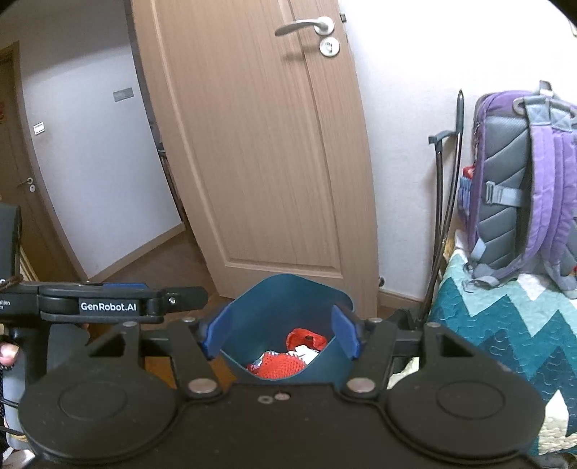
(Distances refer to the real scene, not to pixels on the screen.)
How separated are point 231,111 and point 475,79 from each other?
73.4cm

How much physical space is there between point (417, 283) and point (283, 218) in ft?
1.784

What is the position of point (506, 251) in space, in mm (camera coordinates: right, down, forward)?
(490, 19, 443)

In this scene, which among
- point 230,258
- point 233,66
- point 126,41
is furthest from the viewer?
point 126,41

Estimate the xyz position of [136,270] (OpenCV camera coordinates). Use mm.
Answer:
(-1147, 207, 1843)

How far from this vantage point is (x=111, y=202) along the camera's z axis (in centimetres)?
175.1

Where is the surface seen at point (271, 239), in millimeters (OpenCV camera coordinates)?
(-51, -16, 993)

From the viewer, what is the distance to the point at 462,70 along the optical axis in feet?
1.502

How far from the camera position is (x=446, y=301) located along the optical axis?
47.7 centimetres

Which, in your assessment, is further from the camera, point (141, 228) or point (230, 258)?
point (141, 228)

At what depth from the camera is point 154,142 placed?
6.337 ft

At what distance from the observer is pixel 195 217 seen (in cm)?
110.3

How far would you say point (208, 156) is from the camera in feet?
3.003

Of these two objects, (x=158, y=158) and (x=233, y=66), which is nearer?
(x=233, y=66)

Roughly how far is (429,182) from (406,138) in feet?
0.473

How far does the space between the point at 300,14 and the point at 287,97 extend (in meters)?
0.259

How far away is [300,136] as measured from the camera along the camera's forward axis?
737 mm

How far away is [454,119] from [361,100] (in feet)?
0.903

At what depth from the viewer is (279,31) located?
1.747 feet

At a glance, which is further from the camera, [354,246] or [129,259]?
[129,259]

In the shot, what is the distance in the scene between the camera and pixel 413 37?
19.02 inches

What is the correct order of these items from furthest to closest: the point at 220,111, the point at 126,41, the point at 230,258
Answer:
the point at 126,41
the point at 230,258
the point at 220,111

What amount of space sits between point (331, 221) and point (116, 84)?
6.596ft
